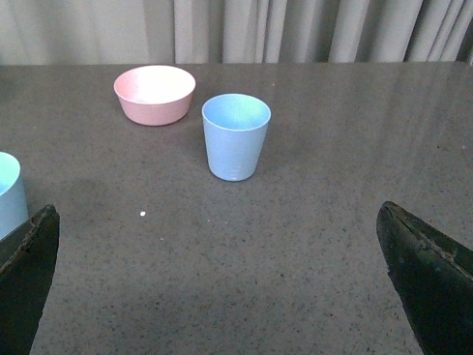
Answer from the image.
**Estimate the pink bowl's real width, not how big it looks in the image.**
114 mm

